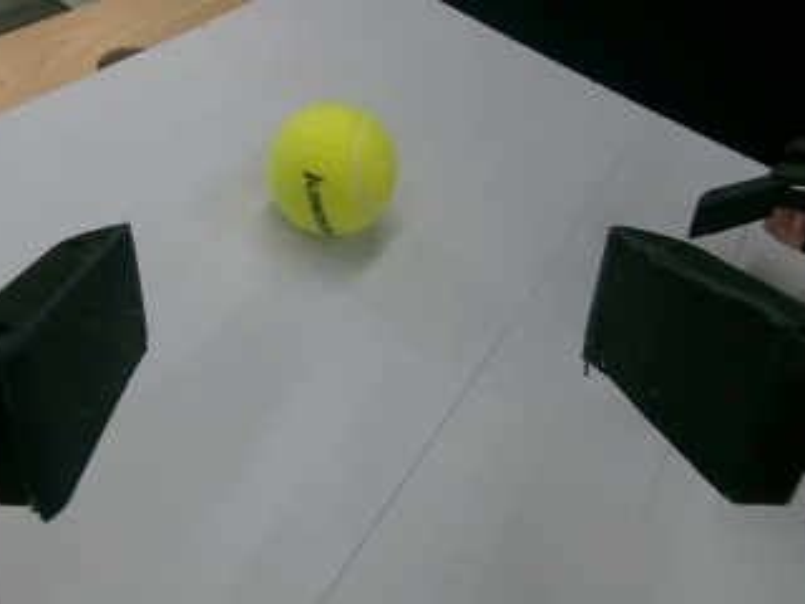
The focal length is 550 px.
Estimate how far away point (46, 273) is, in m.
0.081
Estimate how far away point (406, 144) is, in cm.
36.2
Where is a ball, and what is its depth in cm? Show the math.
Location: (333, 167)
Opposite edges: (326, 231), (339, 104)
Size in pixels = sqrt((339 - 326)^2 + (231 - 104)^2) = 128 px
Physical size: about 6.1 cm
Distance = focal length * physical size / size in pixels = 550 * 6.1 / 128 = 26.2 cm
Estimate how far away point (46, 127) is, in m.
0.314
